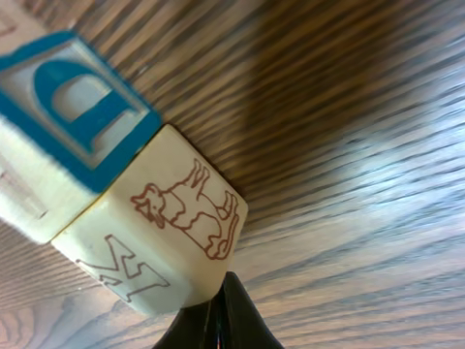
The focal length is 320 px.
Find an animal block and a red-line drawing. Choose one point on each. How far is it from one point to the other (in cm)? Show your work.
Animal block: pixel (151, 238), depth ~ 6.2 cm
Red-line drawing: pixel (178, 205), depth ~ 6.9 cm
Difference across the image ~ 0.8 cm
Depth difference = 6.9 - 6.2 = 0.7 cm
Distance = sqrt(difference across the image**2 + depth difference**2) = sqrt(0.8**2 + 0.7**2) = 1.1 cm
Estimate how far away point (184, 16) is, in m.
0.06
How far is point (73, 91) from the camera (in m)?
0.06
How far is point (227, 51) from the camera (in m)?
0.07
